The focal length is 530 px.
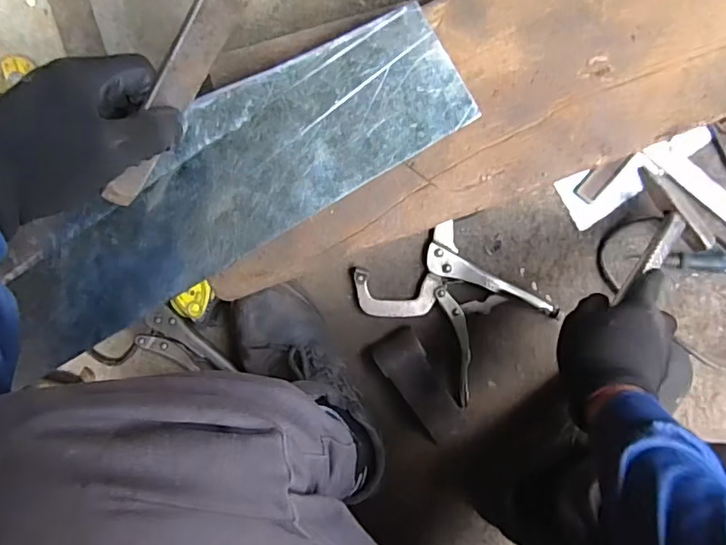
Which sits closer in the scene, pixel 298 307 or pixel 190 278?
pixel 190 278

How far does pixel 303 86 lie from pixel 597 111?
210 mm

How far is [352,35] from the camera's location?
0.379 metres

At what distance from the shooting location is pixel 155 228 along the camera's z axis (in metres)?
0.403

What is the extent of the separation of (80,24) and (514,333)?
0.682 m

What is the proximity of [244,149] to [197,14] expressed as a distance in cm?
9.4

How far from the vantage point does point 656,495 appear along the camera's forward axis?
1.085ft

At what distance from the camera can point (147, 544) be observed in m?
0.218

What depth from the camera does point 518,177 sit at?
1.253 feet

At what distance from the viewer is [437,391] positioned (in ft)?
2.154

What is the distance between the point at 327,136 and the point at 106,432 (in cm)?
24.2

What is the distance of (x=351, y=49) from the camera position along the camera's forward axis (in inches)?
14.98

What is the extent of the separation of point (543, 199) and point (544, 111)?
30.4 centimetres

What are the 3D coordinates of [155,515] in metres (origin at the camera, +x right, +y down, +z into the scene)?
(-0.088, 0.103, 0.225)

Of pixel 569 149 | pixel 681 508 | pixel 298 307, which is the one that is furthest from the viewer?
pixel 298 307

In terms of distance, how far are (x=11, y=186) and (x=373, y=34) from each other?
0.251m

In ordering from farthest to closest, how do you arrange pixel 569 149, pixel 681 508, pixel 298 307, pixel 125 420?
pixel 298 307
pixel 569 149
pixel 681 508
pixel 125 420

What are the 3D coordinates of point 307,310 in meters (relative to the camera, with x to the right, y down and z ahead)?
(-0.067, 0.047, 0.641)

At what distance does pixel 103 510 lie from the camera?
21.0cm

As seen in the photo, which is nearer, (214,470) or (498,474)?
(214,470)

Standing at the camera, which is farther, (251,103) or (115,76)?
(251,103)

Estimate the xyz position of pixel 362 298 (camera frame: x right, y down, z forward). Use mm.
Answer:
(-1, 33, 670)

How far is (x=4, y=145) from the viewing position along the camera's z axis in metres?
0.303
